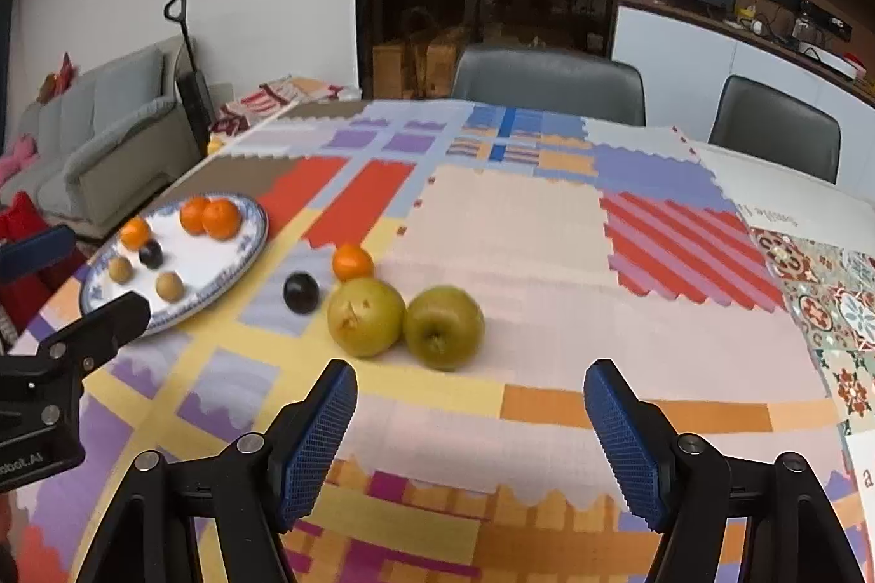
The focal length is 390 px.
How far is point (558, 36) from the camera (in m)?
1.171
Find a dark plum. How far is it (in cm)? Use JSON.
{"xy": [301, 291], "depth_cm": 25.8}
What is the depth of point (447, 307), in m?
0.219
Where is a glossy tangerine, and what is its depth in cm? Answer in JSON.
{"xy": [352, 261], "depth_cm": 27.8}
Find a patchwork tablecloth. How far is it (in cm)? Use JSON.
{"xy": [529, 228], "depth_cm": 36.4}
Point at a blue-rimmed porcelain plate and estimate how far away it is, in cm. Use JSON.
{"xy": [252, 241], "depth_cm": 31.3}
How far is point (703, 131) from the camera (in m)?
1.052
